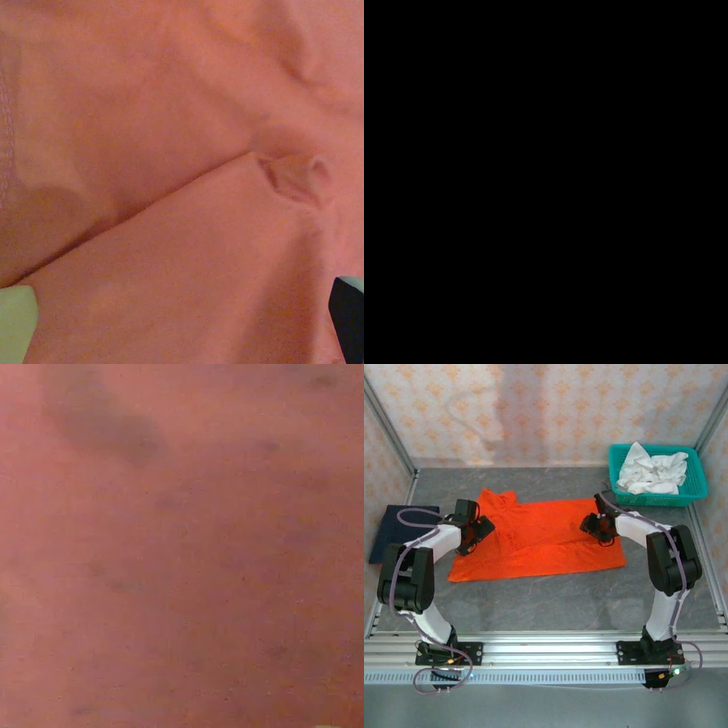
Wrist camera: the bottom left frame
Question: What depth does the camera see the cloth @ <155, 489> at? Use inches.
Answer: ~4.5 inches

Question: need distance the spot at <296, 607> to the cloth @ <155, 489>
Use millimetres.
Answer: ~36 millimetres

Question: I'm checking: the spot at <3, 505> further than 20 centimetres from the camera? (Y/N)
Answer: N

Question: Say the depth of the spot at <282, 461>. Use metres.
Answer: ~0.104 metres

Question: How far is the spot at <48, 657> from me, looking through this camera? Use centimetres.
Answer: ~12.8 centimetres

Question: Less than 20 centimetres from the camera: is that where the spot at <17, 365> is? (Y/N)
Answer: Y

